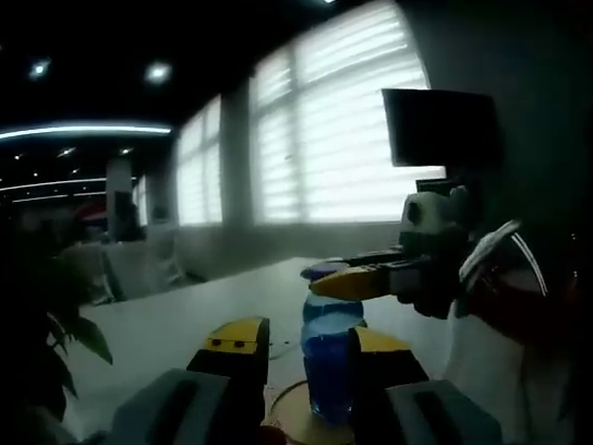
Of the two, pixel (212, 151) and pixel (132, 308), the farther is pixel (212, 151).
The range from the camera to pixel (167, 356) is 14.6 in.
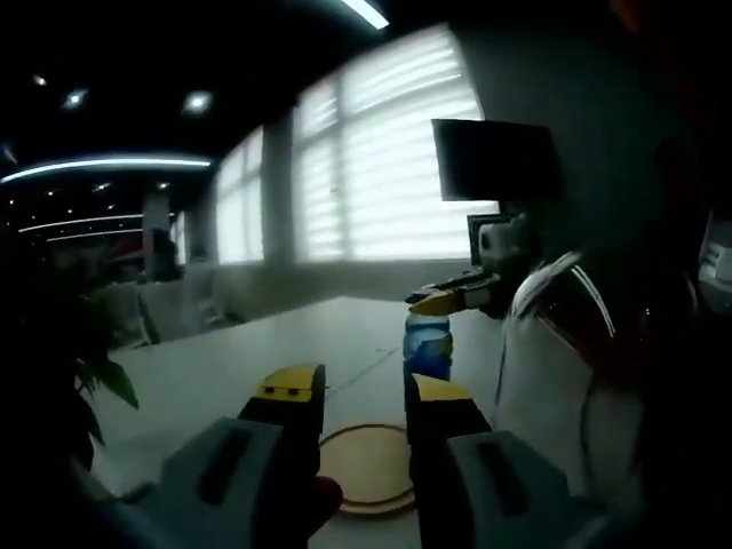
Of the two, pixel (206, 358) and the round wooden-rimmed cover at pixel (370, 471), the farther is pixel (206, 358).
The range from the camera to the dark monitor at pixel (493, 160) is 34.1 in.
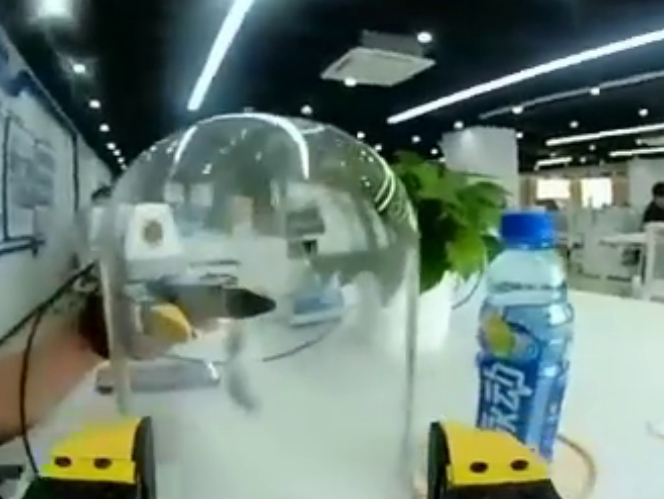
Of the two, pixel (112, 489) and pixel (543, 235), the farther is pixel (543, 235).
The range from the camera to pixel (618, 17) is 105.8 in.
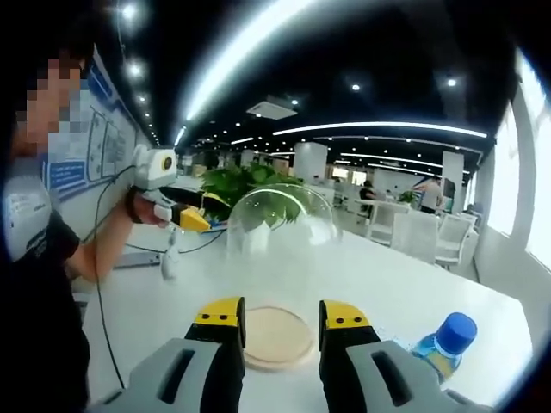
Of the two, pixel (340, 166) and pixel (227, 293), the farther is pixel (340, 166).
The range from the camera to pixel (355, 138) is 189.2 in.
